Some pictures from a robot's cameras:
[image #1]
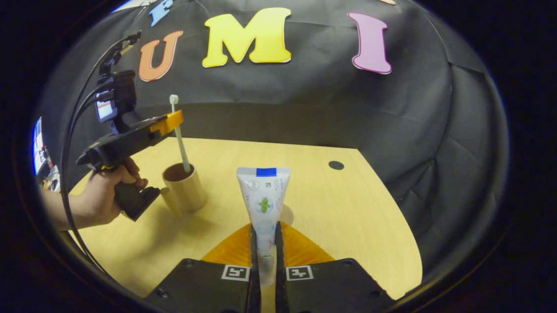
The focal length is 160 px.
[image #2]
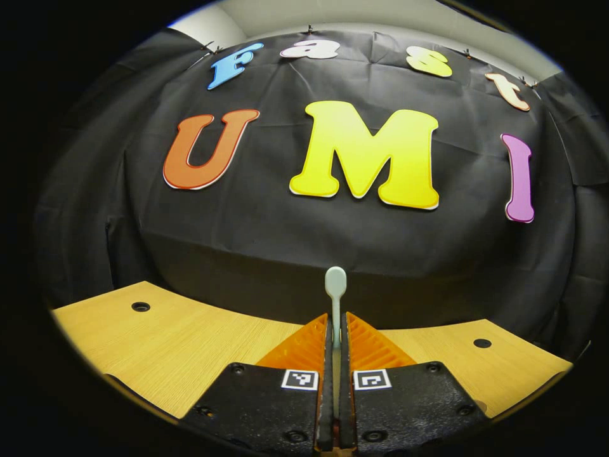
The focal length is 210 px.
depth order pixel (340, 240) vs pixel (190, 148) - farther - pixel (190, 148)
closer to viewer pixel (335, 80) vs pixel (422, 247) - pixel (422, 247)
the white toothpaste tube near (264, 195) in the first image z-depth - 4.5 in
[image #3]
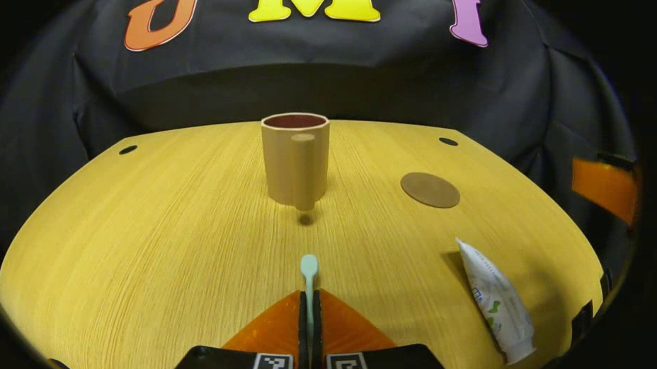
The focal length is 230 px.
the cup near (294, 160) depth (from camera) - 7.4 in
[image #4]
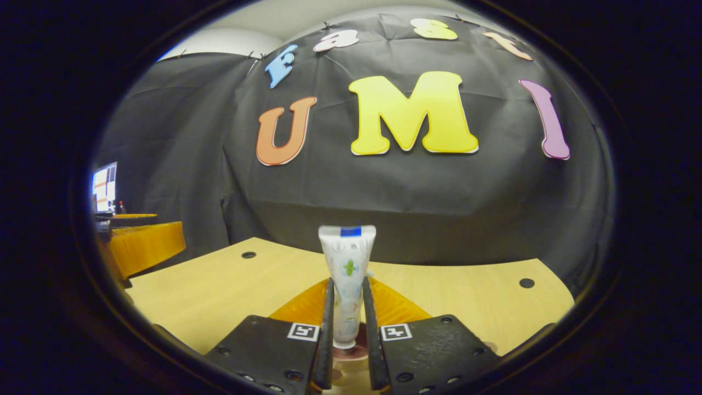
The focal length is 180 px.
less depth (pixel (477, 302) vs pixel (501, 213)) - pixel (477, 302)
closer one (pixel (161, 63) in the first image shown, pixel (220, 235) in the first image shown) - pixel (220, 235) in the first image shown
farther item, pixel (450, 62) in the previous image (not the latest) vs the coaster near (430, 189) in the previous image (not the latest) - pixel (450, 62) in the previous image (not the latest)
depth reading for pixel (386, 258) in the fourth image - 18.1 in
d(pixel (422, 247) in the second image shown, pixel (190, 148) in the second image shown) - 25.3 in
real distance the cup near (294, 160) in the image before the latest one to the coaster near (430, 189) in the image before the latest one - 7.9 in
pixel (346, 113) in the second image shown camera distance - 16.1 in
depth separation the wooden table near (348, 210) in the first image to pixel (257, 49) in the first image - 4.5 in
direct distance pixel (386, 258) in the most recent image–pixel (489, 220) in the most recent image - 12.0 in
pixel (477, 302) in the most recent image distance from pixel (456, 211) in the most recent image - 10.0 in
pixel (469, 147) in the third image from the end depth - 14.0 in
